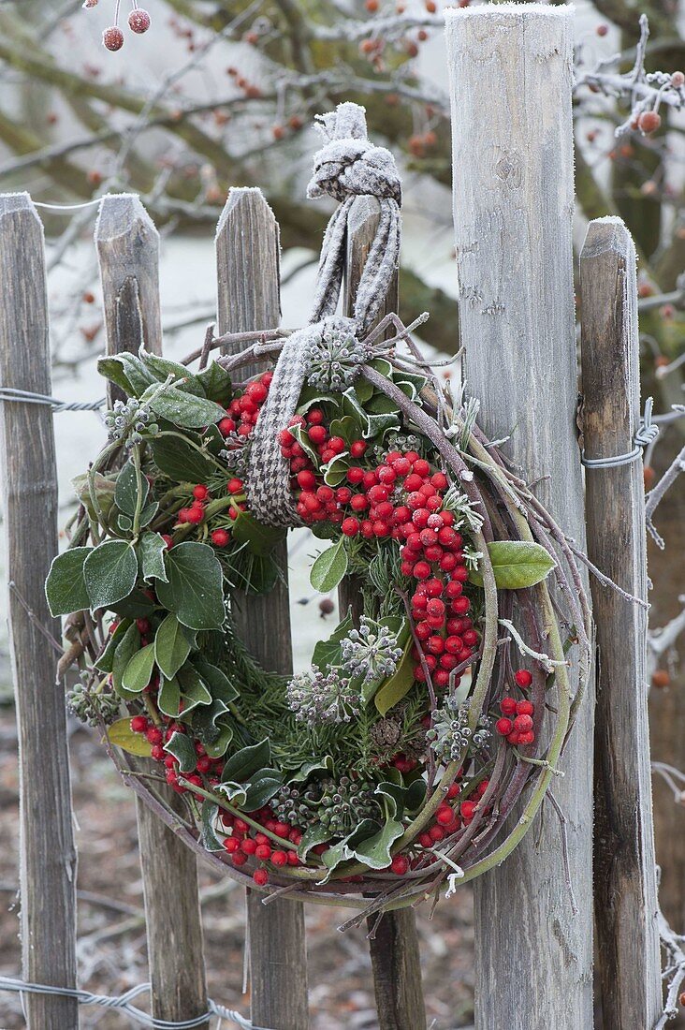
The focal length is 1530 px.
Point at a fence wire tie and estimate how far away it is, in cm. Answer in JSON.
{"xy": [637, 440], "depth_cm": 120.2}
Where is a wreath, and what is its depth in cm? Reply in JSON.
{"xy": [386, 518], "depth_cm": 109.4}
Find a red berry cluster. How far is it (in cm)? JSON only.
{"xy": [402, 522], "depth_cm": 108.7}
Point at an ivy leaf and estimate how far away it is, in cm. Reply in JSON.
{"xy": [517, 565], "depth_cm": 108.1}
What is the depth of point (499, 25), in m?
1.118
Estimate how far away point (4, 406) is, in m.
1.306
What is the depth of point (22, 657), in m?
1.316
